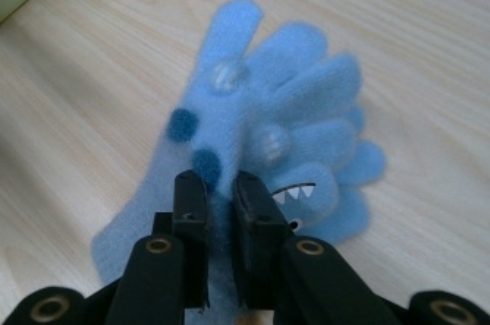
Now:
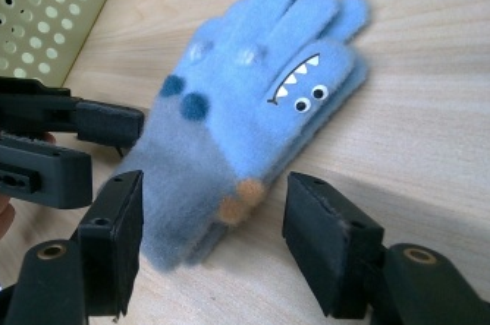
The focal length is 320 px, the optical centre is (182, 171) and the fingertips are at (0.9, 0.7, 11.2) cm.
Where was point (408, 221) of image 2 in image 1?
out of view
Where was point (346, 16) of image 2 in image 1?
[365, 166]
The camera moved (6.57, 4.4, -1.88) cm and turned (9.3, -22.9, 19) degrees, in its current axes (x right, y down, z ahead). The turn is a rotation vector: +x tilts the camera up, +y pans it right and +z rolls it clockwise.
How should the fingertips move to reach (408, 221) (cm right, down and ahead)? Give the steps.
Match in image 1: out of view, so can't triangulate
Estimated depth ≈ 9.5 cm
Right of the camera = (x - centre x) × depth / focal length = (408 - 182) × 9.5 / 320 = 6.7 cm
Down from the camera = (y - centre y) × depth / focal length = (221 - 171) × 9.5 / 320 = 1.5 cm
From the fingertips = (right, down, depth) - fingertips = (6.7, 1.5, 9.5) - (0.9, 0.7, 11.2) = (5.8, 0.8, -1.7) cm
Between the fingers? no
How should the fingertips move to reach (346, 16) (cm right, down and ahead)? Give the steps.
Match in image 1: (365, 166)
Lens distortion: small
Corrected for the turn = (365, 166) rotated by (-9.3, 22.9, -19) degrees = (587, 115)
Disparity in x = 587 - 346 = 241 px
Pixels from centre = 587 - 182 = 405 px
Depth = (focal length × move right - pixels from centre × move ahead) / disparity = (320 × 6.57 - 405 × (-1.88)) / 241 = (2102.4 - (-761.4)) / 241 = 2863.8 / 241 = 11.9 cm
Right of the camera = (x - centre x) × depth / focal length = (346 - 182) × 11.9 / 320 = 6.1 cm
Down from the camera = (y - centre y) × depth / focal length = (16 - 171) × 11.9 / 320 = -5.8 cm
From the fingertips = (right, down, depth) - fingertips = (6.1, -5.8, 11.9) - (0.9, 0.7, 11.2) = (5.2, -6.5, 0.7) cm
Between the fingers? no
